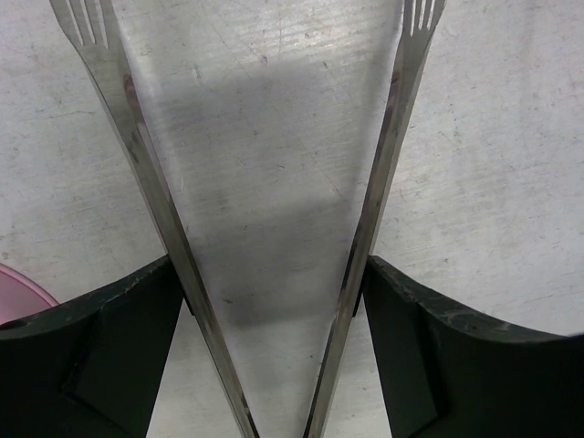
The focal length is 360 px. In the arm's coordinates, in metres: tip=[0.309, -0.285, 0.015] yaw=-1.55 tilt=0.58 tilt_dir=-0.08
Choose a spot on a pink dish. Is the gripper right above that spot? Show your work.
Pink dish: at (23, 298)
Going straight down, the gripper lands at: (272, 258)
Error right in the picture ≈ -0.104 m
Error up in the picture ≈ -0.014 m
Picture right, in the arm's axes = (cos(yaw), sin(yaw)) = (cos(-1.55), sin(-1.55)) = (0.021, -1.000)
Picture up, in the arm's axes = (-sin(yaw), cos(yaw)) = (1.000, 0.021)
Move = error right × picture right + error up × picture up = -0.104 × (0.021, -1.000) + (-0.014) × (1.000, 0.021) = (-0.016, 0.104) m
New position = tip + move = (0.309, -0.285) + (-0.016, 0.104) = (0.293, -0.181) m
Length of the move = √((-0.016)² + 0.104²) = 0.105 m
Lined up (within 0.02 m)? 0.105 ≥ 0.02, so no
